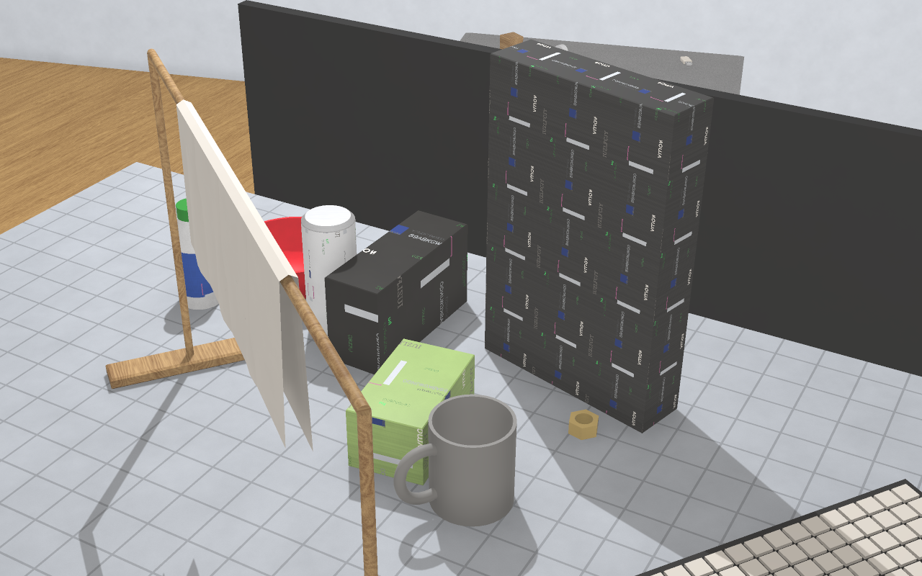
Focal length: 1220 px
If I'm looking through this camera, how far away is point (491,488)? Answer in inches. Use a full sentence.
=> From where the picture was taken, point (491,488) is about 39.1 in away.
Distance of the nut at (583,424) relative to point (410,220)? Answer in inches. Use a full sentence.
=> Going straight from point (410,220) to the nut at (583,424) covers 12.0 in.
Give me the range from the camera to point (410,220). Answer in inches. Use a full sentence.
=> The range from the camera to point (410,220) is 50.2 in.
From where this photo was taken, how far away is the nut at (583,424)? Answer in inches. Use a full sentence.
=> From the lens, the nut at (583,424) is about 43.6 in away.
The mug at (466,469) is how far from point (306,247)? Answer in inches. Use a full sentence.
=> As the crow flies, point (306,247) to the mug at (466,469) is 12.8 in.
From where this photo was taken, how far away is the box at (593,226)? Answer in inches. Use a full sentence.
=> The distance between the camera and the box at (593,226) comes out to 42.0 in.
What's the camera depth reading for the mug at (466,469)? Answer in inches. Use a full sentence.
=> In camera coordinates, the mug at (466,469) has a depth of 38.6 in.
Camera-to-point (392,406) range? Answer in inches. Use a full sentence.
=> Along the camera's viewing axis, point (392,406) is 41.3 in out.
